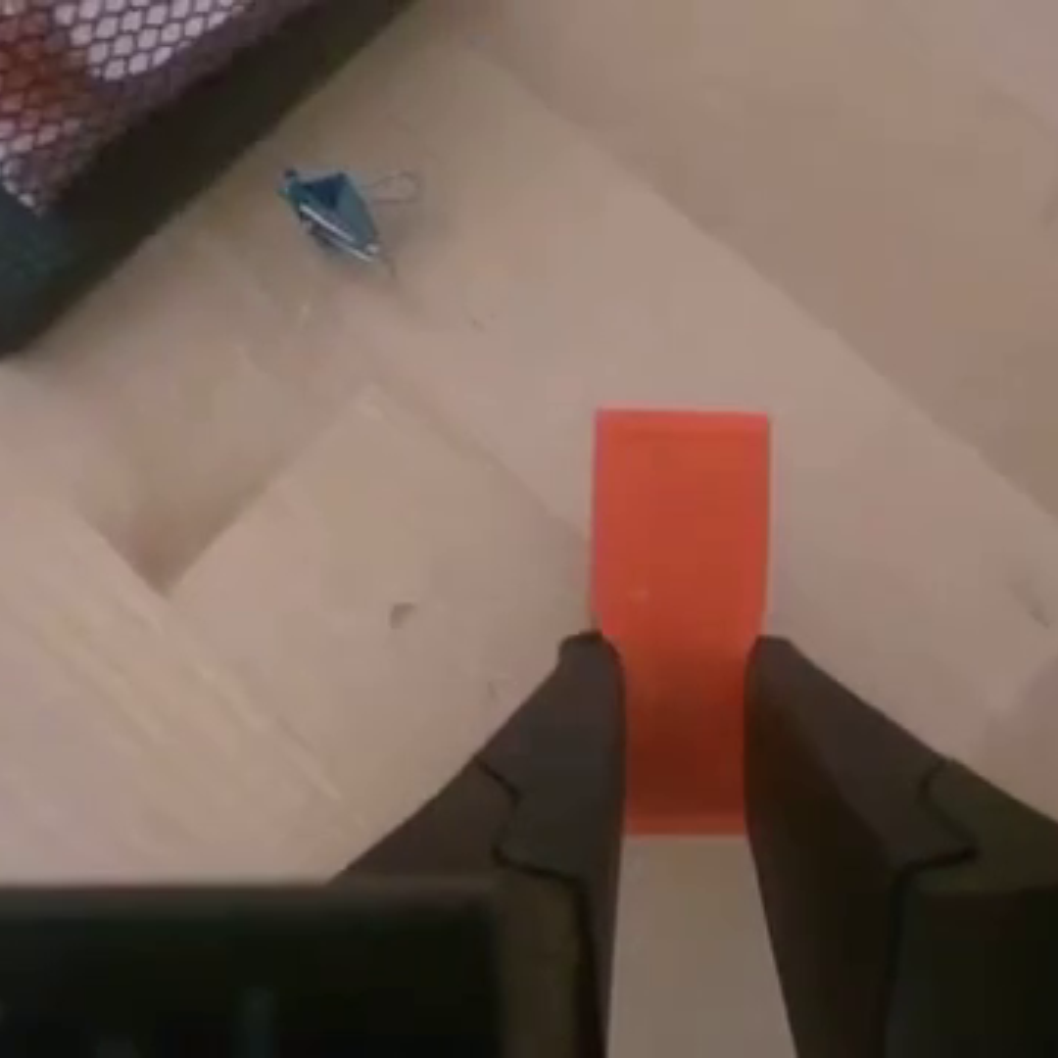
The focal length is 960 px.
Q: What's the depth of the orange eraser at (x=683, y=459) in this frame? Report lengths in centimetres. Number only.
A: 10
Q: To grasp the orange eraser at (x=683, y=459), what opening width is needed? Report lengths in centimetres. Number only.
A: 2
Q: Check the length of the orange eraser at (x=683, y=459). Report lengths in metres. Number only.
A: 0.04
